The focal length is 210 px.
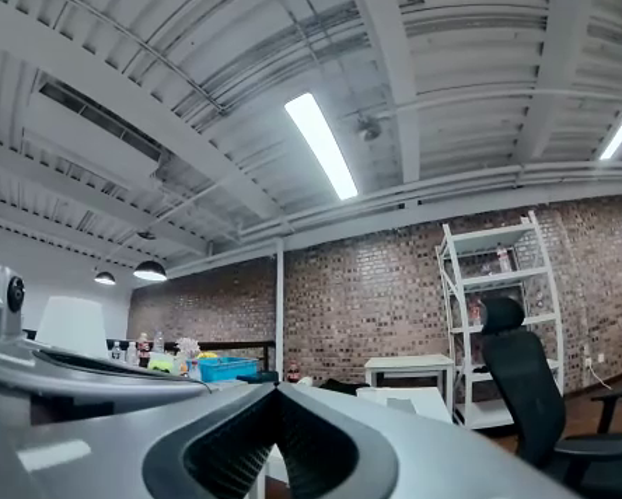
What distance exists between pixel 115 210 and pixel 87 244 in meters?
1.940

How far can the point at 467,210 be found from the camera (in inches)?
97.36

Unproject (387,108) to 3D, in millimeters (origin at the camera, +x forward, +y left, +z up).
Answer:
(1845, -747, 1348)

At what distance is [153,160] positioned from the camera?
168.4 cm

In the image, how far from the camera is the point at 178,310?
378.4cm

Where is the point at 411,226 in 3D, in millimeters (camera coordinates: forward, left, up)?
(2726, -1322, 322)

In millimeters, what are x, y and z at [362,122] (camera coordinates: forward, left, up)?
(1551, -410, 985)

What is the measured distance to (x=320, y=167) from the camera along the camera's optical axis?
101.38 inches

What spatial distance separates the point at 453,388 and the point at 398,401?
1.513m

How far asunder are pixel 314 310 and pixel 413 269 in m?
1.375

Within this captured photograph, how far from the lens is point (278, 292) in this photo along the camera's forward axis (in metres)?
2.911

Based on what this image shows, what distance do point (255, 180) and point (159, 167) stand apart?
120.8 centimetres

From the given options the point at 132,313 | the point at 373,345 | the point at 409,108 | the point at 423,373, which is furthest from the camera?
the point at 132,313

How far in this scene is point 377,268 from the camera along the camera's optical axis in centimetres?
268.1

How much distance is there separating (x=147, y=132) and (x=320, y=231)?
243.8 centimetres

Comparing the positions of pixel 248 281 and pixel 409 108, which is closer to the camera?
pixel 409 108

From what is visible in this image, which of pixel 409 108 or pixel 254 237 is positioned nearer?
pixel 409 108

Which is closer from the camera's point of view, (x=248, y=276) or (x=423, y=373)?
(x=423, y=373)

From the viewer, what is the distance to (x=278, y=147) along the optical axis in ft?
7.279

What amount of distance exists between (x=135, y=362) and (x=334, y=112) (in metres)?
2.572

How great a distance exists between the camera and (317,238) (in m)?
3.136

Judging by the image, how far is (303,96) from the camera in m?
1.193

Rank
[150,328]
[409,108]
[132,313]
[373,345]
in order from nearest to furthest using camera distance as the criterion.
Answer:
[409,108]
[373,345]
[150,328]
[132,313]
